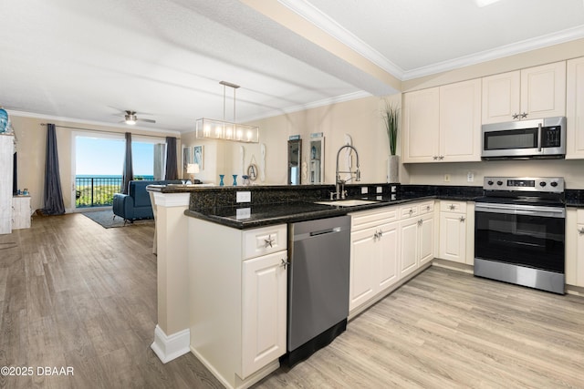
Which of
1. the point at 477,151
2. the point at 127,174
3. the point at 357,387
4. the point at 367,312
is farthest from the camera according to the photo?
the point at 127,174

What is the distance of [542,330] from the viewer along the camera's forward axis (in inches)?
81.0

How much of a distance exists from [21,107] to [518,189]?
941 cm

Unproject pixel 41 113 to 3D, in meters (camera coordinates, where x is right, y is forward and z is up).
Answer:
(-6.22, 6.86, 2.02)

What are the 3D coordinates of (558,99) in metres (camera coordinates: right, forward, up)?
(2.68, 2.78, 0.95)

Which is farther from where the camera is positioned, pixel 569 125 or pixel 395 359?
pixel 569 125

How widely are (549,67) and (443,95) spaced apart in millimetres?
979

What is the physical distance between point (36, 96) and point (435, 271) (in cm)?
743

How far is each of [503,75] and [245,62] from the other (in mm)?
3025

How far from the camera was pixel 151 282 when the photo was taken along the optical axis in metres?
2.88

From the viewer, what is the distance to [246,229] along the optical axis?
1.36 metres

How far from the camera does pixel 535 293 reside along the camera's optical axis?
2.71 m

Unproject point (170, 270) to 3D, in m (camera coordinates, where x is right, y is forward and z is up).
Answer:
(-0.76, 1.73, -0.48)

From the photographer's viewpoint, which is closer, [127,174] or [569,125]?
[569,125]

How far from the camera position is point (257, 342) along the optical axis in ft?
4.75

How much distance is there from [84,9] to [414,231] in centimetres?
382

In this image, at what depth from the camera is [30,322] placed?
2.07 meters

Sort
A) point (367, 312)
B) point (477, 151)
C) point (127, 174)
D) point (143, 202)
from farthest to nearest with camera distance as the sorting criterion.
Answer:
point (127, 174)
point (143, 202)
point (477, 151)
point (367, 312)

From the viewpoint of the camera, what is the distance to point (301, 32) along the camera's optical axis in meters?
2.33

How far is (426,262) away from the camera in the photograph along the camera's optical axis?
3.32 m

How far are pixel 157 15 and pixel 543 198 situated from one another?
425cm

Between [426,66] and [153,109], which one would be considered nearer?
[426,66]

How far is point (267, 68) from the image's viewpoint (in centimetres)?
375
